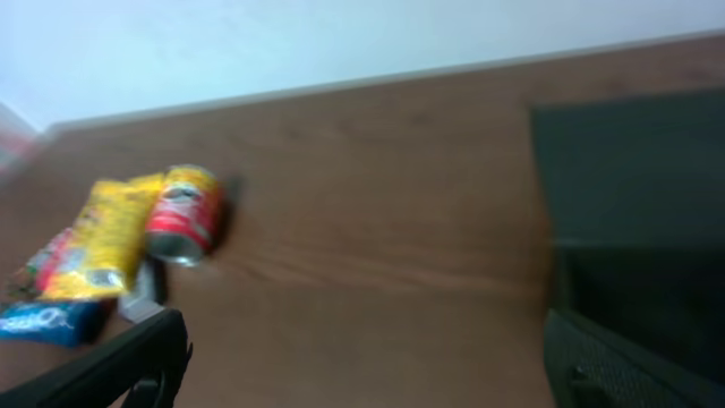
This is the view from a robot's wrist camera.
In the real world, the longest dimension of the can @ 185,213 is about 12.2 cm.
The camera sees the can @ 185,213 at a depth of 42.0 cm.
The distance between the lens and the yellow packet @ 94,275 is 40.7 cm.
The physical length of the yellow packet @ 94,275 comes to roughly 16.4 cm.
